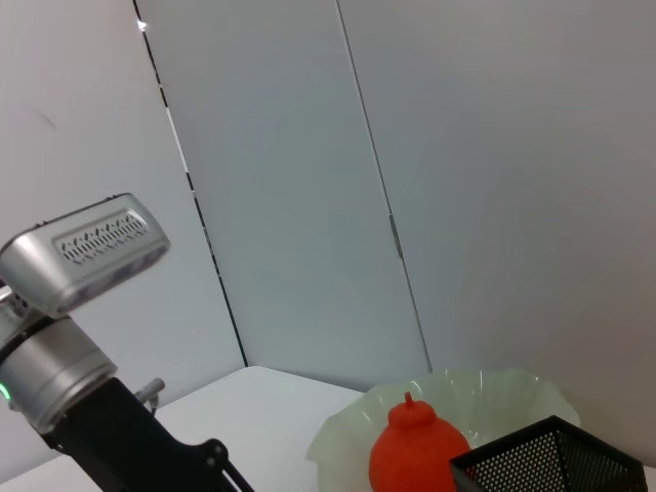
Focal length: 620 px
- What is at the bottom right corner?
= It is a black mesh container, seen partly in view.
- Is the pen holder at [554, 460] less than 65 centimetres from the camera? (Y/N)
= Y.
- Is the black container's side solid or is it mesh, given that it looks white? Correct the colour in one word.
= Black
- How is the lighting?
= Soft and fairly even indoor light
